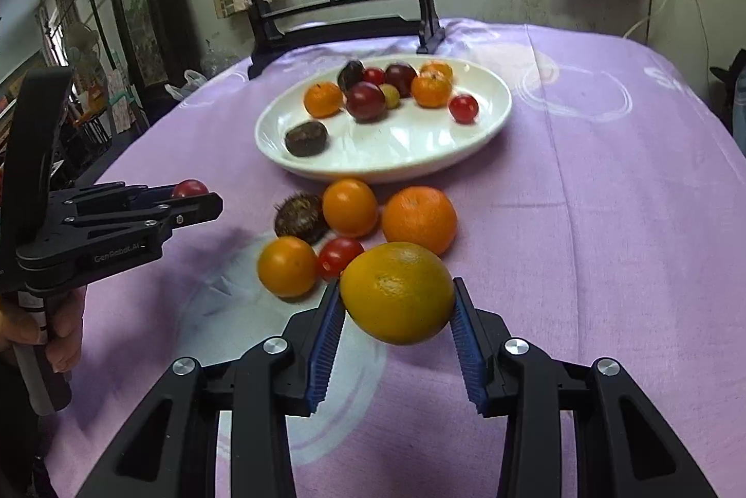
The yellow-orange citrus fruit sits 9.6cm from the camera.
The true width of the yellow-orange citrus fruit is 3.7cm.
